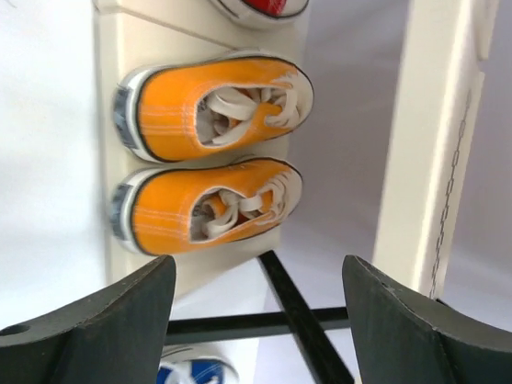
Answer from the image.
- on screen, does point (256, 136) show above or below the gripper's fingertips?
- Above.
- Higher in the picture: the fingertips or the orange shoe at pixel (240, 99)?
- The orange shoe at pixel (240, 99).
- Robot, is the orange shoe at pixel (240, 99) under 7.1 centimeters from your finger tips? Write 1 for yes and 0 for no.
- 0
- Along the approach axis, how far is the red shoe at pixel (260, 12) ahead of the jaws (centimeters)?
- 26.3 centimeters.
